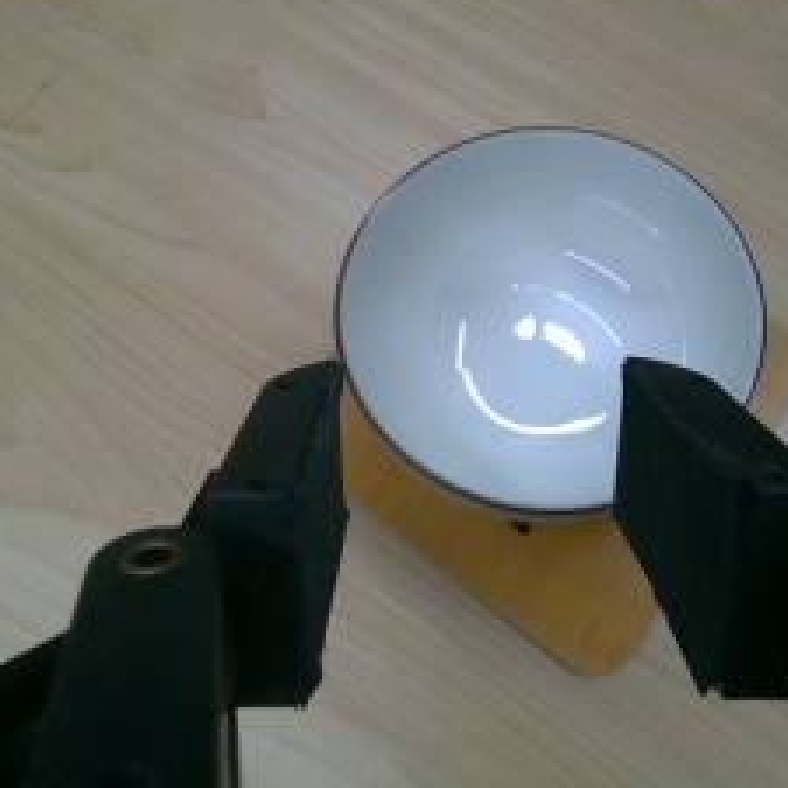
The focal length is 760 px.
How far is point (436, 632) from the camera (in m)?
0.247
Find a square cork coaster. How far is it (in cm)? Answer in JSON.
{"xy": [558, 576], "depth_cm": 24.6}
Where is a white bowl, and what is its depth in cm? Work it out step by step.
Position in the image: (551, 260)
Endpoints: (383, 436), (701, 190)
Apparent size = √((701 - 383)² + (436 - 190)²) = 402 px
Real size ≈ 11.0 cm
Depth = focal length × real size / apparent size = 760 × 11.0 / 402 = 20.8 cm
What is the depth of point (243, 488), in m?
0.072
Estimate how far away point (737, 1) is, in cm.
32.8
